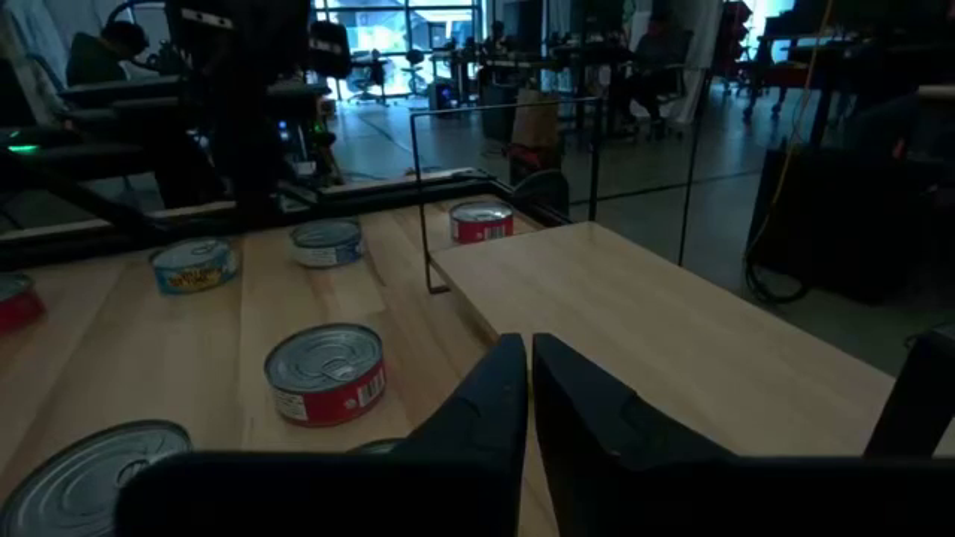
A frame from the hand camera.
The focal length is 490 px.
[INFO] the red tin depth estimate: 342 millimeters.
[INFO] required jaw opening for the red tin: 76 millimeters.
